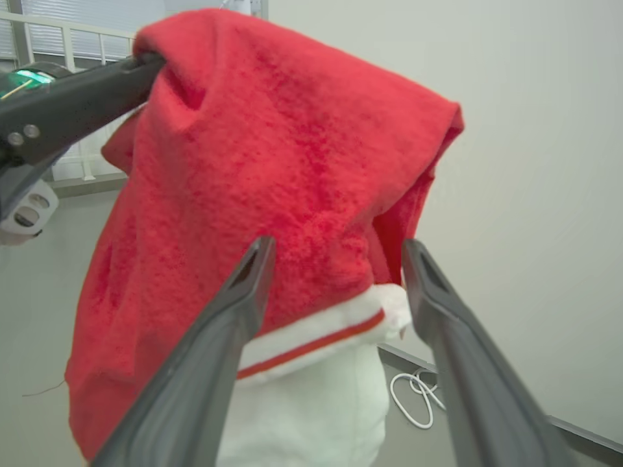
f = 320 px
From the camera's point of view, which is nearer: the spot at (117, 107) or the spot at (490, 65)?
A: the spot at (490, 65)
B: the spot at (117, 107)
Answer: B
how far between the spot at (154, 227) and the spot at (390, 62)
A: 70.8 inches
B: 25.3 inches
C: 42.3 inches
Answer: B
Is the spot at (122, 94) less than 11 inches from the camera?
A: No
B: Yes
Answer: B
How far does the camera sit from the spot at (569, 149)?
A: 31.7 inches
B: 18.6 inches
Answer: B
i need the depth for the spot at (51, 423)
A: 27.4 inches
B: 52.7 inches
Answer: A
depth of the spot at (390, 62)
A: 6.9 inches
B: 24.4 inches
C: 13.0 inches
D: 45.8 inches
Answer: B
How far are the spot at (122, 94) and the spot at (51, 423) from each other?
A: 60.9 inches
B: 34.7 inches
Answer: B
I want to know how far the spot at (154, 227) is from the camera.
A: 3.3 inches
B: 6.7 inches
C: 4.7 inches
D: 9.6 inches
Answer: C
